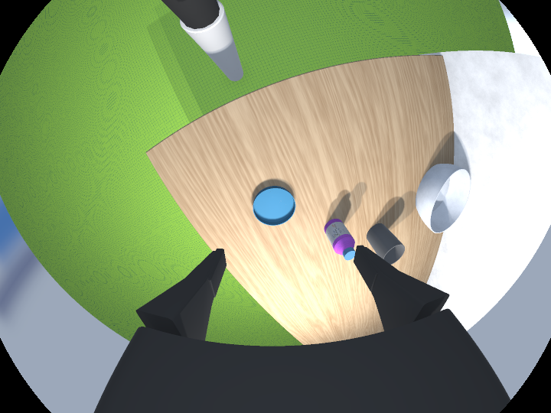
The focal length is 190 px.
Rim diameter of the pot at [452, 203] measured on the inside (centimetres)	22.2
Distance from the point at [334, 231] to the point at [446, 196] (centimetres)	49.8
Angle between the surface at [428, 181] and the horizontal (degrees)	77
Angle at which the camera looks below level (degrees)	60
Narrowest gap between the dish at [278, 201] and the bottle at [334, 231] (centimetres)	10.6
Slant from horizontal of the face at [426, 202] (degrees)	85
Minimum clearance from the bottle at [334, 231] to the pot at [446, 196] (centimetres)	25.4
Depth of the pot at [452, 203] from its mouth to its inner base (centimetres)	8.9
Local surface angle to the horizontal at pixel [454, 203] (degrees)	80
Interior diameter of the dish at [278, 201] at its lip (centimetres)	9.6
